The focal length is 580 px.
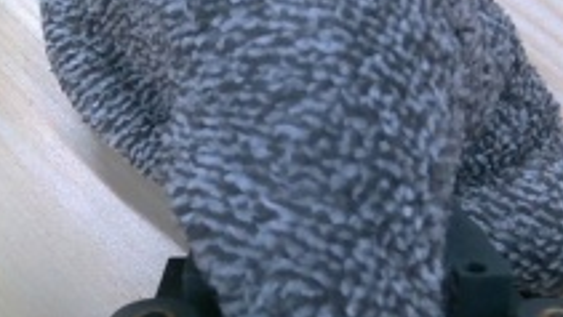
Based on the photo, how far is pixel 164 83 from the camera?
0.091m

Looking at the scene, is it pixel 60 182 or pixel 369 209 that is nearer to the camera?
pixel 369 209

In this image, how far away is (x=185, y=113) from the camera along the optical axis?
7.8cm

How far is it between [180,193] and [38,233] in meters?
0.064

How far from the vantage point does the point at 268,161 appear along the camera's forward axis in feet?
0.236

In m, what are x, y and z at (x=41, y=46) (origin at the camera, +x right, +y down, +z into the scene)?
(-0.059, -0.028, 0.144)

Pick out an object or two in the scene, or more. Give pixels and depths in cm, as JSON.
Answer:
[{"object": "cloth", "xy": [294, 73], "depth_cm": 7.4}]

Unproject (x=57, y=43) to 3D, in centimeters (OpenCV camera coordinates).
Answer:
(-4.0, -2.0, 10.3)

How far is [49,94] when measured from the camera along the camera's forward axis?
138mm

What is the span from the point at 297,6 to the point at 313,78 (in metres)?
0.010

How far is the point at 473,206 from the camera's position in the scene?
3.88 inches

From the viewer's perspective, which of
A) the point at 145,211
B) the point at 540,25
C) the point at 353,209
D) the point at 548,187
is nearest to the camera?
the point at 353,209

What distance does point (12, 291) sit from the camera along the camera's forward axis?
0.119 meters

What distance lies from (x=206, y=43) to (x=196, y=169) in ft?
0.055

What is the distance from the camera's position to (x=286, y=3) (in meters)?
0.076

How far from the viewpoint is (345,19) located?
0.247ft

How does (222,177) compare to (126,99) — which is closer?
(222,177)
